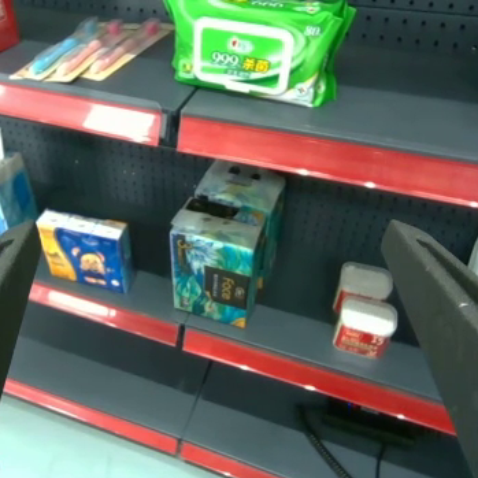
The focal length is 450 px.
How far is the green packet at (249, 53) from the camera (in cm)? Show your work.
Physical span ≈ 18.2 cm
Edges: (175, 53), (336, 53)
Span in the image = 336 − 175 = 161 px
Distance from the camera = focal length × physical span ÷ span in the image = 450 × 18.2 ÷ 161 = 50.9 cm
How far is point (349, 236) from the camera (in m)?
0.86
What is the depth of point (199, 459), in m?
0.99
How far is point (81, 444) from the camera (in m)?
1.08
